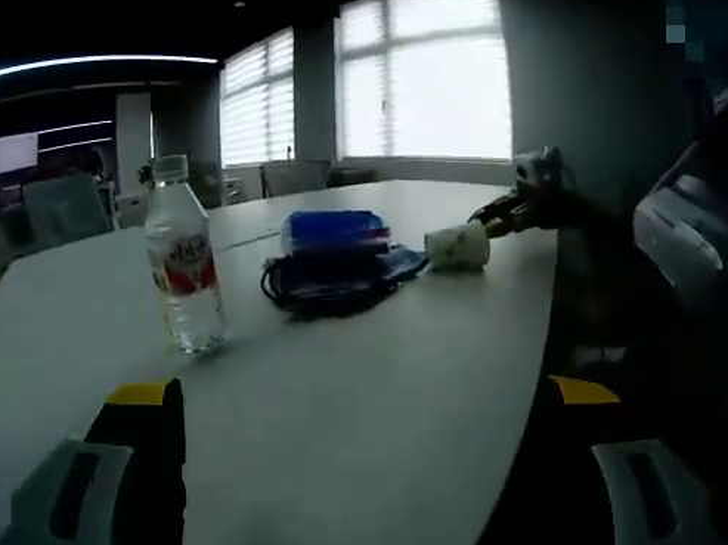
Query: Would denying that the blue plastic packet near (335, 231) is to the left of the paper cup be a mistake?
Result: yes
Query: To line the blue plastic packet near (335, 231) up horizontally with the paper cup in the image, which way should it slide, left or right?
Result: right
